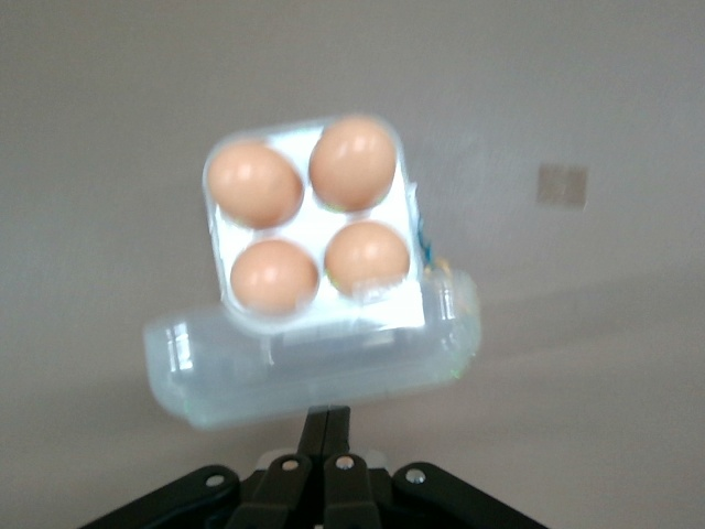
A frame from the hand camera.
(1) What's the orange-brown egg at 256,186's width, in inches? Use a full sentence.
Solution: Side to side, the width of the orange-brown egg at 256,186 is about 1.7 in.
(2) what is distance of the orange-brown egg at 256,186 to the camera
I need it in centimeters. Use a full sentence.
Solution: The distance from the camera to the orange-brown egg at 256,186 is 19.1 cm.
